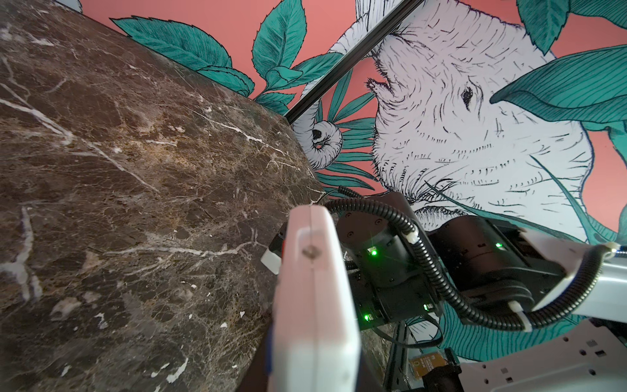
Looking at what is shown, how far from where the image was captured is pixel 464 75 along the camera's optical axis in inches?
24.09

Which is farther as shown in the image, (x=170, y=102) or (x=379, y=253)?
(x=170, y=102)

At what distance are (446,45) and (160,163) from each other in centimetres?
77.3

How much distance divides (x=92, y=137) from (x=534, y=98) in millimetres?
871

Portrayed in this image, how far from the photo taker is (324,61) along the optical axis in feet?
2.358

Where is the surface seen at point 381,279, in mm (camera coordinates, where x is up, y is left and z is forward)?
(-75, -67, 196)

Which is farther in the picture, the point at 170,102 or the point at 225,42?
the point at 225,42

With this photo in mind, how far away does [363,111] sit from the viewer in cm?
74.7

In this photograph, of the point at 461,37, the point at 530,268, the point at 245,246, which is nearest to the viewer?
the point at 530,268

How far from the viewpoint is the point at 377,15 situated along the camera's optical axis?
0.667 meters

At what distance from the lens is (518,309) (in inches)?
6.64

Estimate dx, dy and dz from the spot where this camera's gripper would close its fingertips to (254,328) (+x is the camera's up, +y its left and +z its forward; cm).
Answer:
(-11.6, 6.6, 18.7)

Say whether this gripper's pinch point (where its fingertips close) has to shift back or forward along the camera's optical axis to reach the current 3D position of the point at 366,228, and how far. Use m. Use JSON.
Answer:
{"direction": "forward", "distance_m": 0.094}

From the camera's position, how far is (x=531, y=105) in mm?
546

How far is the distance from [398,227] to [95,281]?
0.259 m

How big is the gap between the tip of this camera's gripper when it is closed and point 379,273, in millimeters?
119

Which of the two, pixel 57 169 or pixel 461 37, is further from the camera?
pixel 461 37

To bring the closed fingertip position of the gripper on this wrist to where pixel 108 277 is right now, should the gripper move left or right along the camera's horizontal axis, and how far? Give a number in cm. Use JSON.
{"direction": "left", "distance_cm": 17.7}

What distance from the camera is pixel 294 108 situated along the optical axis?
33.11 inches

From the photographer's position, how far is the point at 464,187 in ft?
2.013

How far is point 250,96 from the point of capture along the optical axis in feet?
2.254

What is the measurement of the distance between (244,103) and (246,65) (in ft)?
0.311

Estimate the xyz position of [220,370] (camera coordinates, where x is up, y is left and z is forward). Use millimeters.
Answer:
(-176, 90, 228)

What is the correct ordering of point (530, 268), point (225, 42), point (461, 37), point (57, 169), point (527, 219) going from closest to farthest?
1. point (530, 268)
2. point (57, 169)
3. point (225, 42)
4. point (527, 219)
5. point (461, 37)

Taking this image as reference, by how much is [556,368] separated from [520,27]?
692 mm

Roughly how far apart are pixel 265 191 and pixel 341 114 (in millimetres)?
464

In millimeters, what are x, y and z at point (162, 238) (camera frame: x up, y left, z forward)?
(-52, 164, 249)
